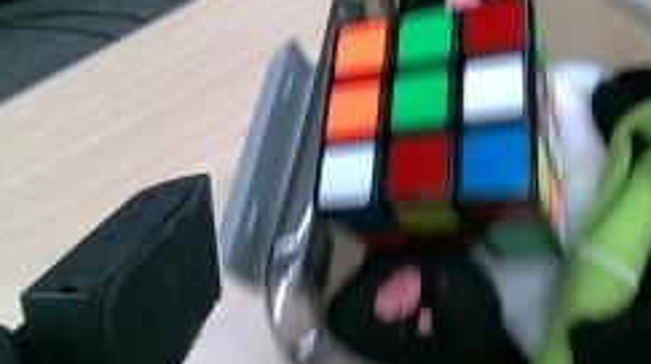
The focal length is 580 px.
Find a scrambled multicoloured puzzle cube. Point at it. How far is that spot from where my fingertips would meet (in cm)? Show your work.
Where the fingertips would meet: pixel (437, 218), depth ≈ 11.4 cm
Scrambled multicoloured puzzle cube: pixel (438, 172), depth ≈ 14.3 cm
Forward = object depth - fingertip depth = 14.3 - 11.4 = 2.9 cm
Right of the fingertips ≈ 0.3 cm
Down from the fingertips ≈ -0.9 cm
Distance = √(forward² + right² + down²) = √(2.9² + 0.3² + (-0.9)²) = 3.1 cm
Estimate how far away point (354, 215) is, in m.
0.150
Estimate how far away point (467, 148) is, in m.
0.144
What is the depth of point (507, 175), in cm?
13.8
